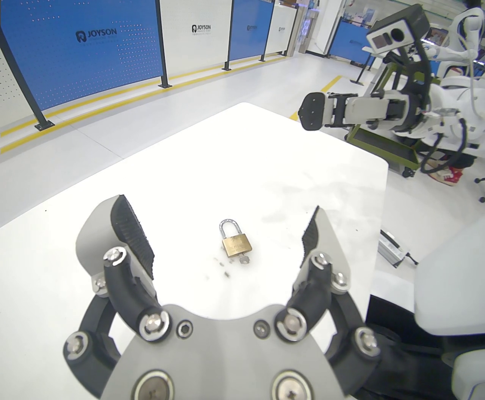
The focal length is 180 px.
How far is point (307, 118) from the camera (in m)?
0.261
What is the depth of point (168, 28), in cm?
208.1
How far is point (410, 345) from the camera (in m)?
0.489
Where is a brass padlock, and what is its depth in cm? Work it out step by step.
Location: (236, 245)
Edges: (223, 219), (245, 263)
Apparent size = √((245 − 223)² + (263 − 219)²) = 49 px
Actual size ≈ 9.5 cm
Depth = focal length × actual size ÷ apparent size = 180 × 9.5 ÷ 49 = 34.9 cm
